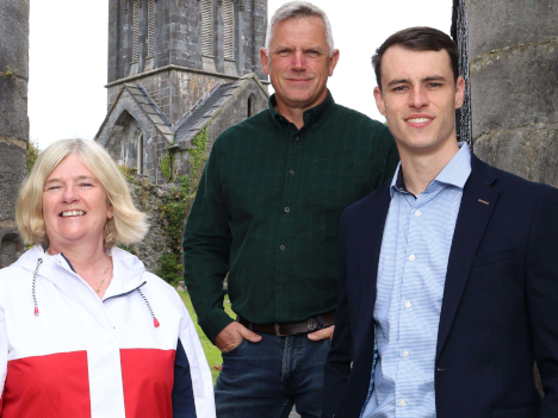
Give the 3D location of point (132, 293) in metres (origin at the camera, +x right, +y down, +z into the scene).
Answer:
(-0.47, 0.27, 2.26)

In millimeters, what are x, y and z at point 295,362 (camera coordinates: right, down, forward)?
(63, 607, 2793)

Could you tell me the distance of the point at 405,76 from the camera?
213cm

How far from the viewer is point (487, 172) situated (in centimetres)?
206

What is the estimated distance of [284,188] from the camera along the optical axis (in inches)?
115

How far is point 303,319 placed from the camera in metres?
2.80

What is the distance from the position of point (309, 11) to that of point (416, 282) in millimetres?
1397

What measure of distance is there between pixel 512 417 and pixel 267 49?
1.84 m

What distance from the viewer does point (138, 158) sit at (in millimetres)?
26911

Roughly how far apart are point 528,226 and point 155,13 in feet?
92.3

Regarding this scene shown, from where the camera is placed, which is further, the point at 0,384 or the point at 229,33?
the point at 229,33

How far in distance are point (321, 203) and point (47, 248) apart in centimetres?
108

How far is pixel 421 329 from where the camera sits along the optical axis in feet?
6.49

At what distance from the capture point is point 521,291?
1.89 m

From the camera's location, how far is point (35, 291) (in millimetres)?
2090

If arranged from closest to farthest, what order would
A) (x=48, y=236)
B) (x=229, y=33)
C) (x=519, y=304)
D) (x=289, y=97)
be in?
(x=519, y=304) < (x=48, y=236) < (x=289, y=97) < (x=229, y=33)

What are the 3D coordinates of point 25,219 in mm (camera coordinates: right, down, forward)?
(-830, 35, 2314)

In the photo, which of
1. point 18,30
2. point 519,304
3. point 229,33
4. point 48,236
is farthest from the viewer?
point 229,33

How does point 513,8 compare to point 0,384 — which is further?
point 513,8

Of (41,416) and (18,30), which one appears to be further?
(18,30)

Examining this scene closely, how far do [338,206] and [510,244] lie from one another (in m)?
1.02

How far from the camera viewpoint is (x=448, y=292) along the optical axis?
6.29 feet

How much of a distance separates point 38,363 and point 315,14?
69.5 inches
